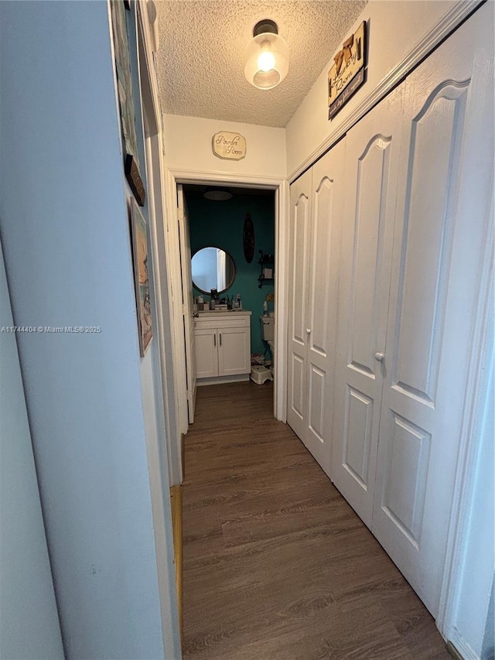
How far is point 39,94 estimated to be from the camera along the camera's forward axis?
41 centimetres

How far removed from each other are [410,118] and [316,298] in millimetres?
1028

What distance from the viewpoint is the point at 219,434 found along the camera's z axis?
2387 mm

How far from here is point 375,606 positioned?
1.12m

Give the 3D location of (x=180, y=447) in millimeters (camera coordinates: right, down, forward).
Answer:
(-485, 852, 2002)

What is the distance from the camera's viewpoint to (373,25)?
1225mm

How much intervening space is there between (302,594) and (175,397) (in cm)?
120

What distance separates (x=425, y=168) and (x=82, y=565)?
152 cm

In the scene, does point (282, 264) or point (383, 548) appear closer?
point (383, 548)

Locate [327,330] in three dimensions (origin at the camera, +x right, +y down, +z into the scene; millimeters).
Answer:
(510, 5, 1760)

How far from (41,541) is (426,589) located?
1.41m

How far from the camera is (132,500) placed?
0.53m

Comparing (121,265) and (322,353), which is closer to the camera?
(121,265)

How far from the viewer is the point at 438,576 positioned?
1.05m

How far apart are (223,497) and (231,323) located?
6.76ft

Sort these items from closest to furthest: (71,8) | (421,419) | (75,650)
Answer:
(71,8), (75,650), (421,419)

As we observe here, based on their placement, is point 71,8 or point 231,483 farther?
point 231,483

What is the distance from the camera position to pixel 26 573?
458mm

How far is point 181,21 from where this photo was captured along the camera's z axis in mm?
1300

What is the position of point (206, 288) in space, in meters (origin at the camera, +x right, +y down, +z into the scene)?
(-0.56, -0.56, 3.76)

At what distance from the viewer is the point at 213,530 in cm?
147

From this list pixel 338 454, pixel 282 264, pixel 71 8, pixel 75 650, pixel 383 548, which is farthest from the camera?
pixel 282 264

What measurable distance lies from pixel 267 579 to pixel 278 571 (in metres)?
0.06
